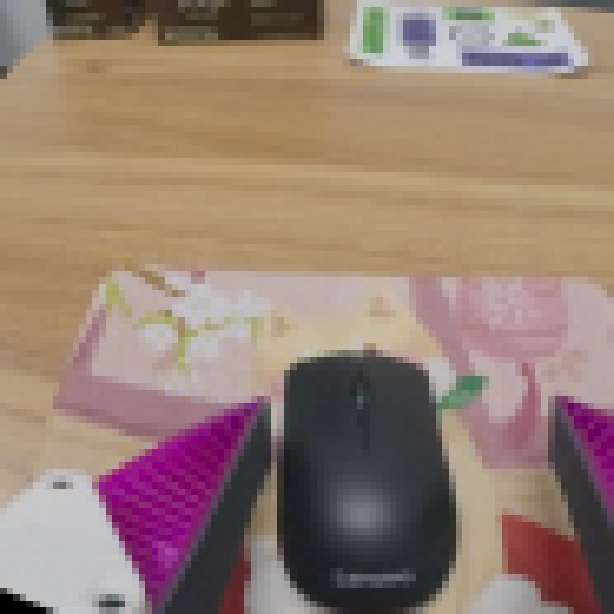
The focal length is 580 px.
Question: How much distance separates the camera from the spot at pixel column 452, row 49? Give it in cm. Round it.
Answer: Around 43 cm

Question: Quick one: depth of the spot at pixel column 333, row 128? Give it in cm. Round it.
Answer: Around 37 cm

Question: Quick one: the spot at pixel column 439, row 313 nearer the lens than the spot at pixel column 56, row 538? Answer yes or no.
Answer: No

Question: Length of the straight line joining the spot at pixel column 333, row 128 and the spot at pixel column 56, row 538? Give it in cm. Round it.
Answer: Around 32 cm

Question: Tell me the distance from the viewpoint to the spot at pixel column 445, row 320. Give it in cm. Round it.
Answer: Around 26 cm

